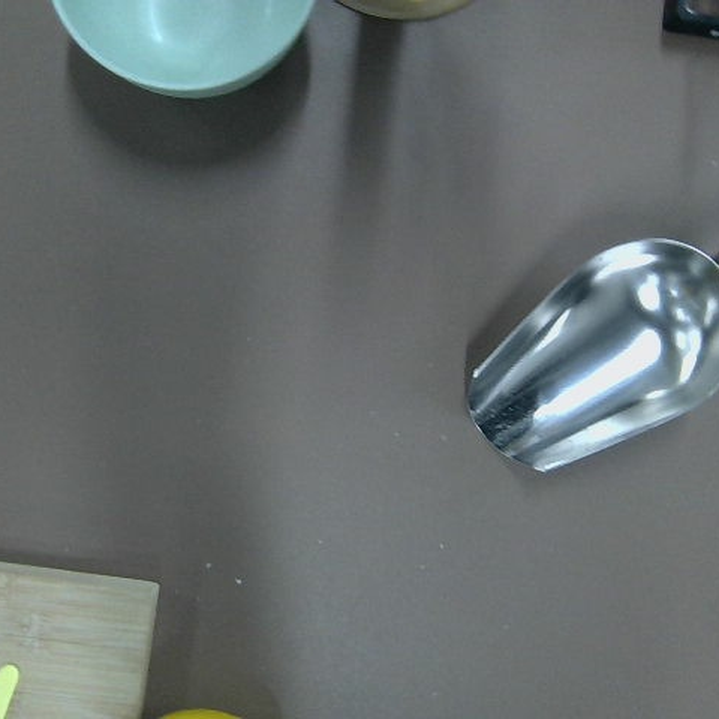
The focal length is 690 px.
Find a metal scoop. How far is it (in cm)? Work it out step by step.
Pixel: (634, 340)
Edges: (621, 245), (693, 407)
Size in pixels = sqrt((693 - 621)**2 + (407 - 245)**2) = 177 px
Actual size ~ 9.5 cm
Distance from the camera = focal length * actual size / size in pixels = 690 * 9.5 / 177 = 37.0 cm
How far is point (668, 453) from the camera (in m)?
0.407
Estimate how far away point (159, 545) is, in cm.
39.4
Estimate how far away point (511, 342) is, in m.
0.378
